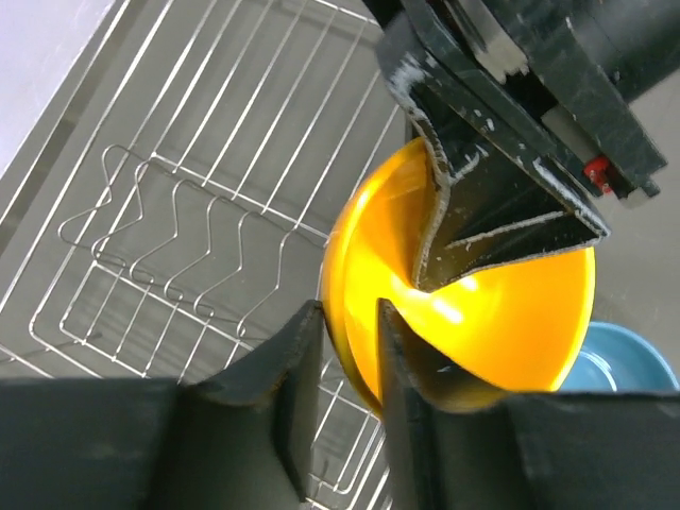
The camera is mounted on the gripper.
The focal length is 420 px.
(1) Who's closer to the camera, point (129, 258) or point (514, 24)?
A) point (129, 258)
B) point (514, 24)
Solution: B
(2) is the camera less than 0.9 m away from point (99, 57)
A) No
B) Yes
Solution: B
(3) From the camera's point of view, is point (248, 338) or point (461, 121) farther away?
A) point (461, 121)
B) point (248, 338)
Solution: B
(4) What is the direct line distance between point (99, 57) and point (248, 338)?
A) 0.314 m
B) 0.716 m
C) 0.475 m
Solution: A
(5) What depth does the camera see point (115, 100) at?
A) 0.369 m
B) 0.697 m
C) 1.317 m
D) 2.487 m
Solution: A
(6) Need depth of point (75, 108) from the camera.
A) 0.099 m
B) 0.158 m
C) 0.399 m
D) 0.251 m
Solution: C
